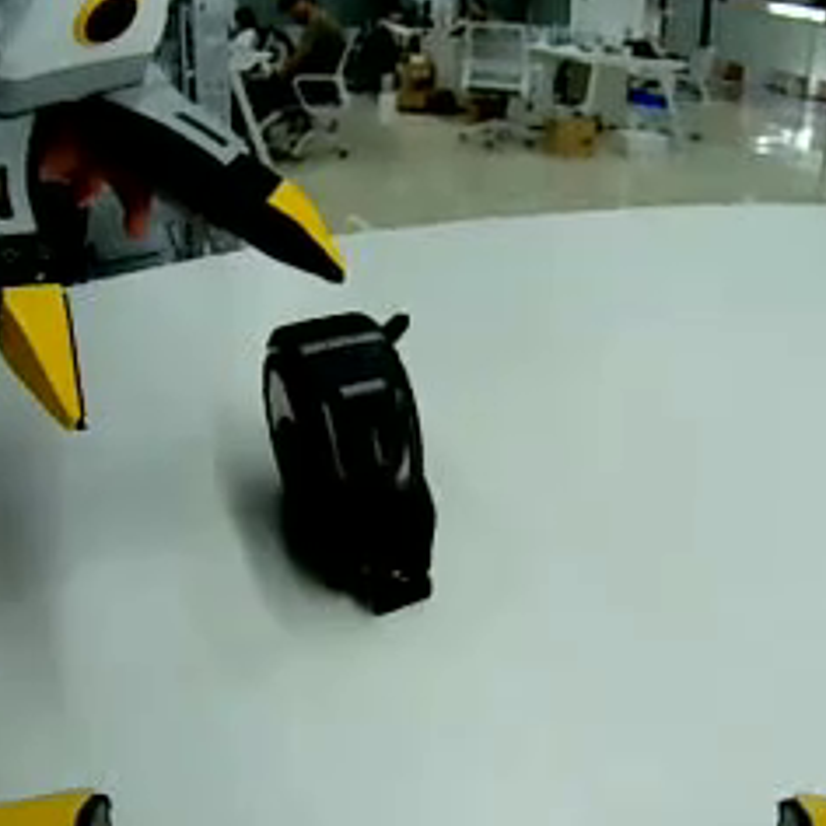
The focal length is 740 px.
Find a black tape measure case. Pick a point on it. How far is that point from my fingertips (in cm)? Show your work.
Where the fingertips would meet: at (471, 780), depth ≈ 12.5 cm
Black tape measure case: at (341, 397), depth ≈ 24.9 cm
Ahead = object depth - fingertip depth = 24.9 - 12.5 = 12.4 cm
Right of the fingertips ≈ -4.1 cm
Down from the fingertips ≈ -7.7 cm
Straight-line distance = sqrt(ahead^2 + right^2 + down^2) = sqrt(12.4^2 + (-4.1)^2 + (-7.7)^2) = 15.2 cm
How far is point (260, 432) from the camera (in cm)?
36.7
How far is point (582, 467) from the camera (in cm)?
34.8
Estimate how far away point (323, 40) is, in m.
4.274
